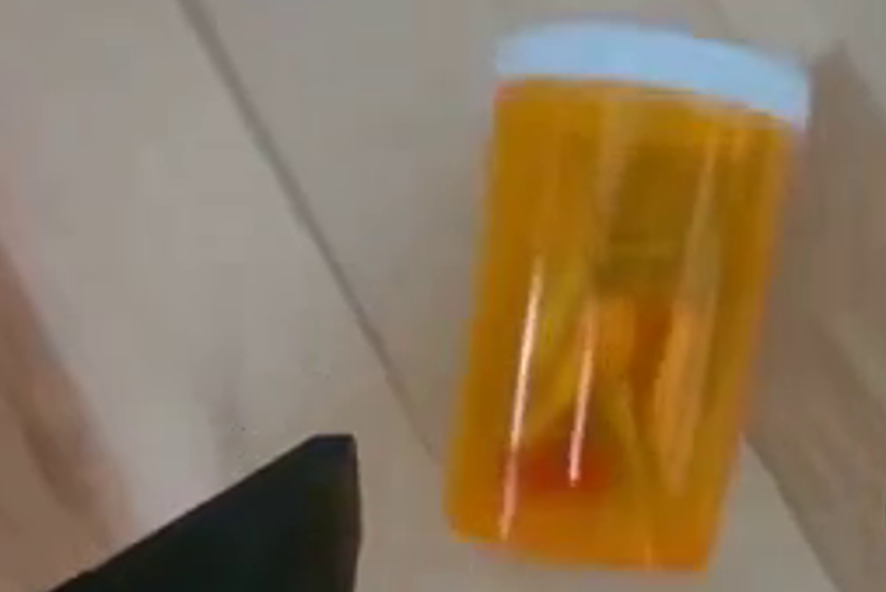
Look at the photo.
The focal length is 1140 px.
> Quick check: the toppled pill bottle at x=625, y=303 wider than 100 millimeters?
Nope.
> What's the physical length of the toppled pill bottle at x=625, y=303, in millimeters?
Estimated 65 millimeters.
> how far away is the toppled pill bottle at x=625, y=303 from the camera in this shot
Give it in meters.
Close to 0.153 meters.
